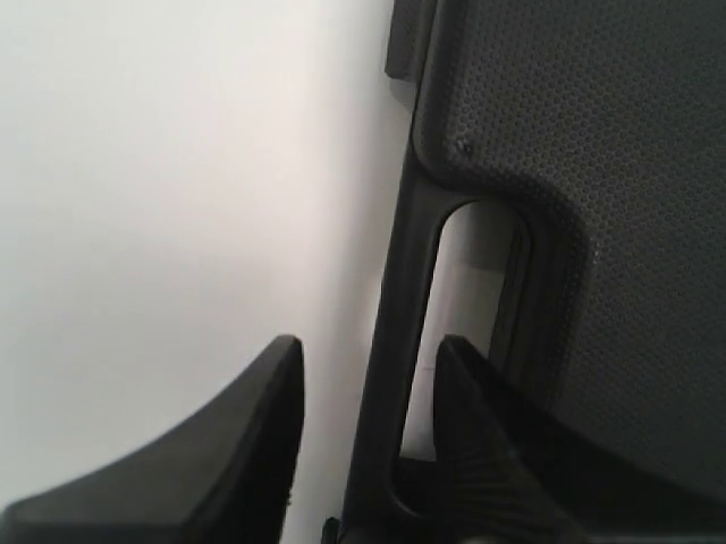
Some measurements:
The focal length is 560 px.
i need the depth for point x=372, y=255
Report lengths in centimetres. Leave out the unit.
19.2
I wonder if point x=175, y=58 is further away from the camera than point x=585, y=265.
yep
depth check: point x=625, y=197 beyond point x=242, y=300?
nope
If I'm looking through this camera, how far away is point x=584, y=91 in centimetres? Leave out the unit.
12.4
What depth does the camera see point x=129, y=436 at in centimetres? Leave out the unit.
20.8
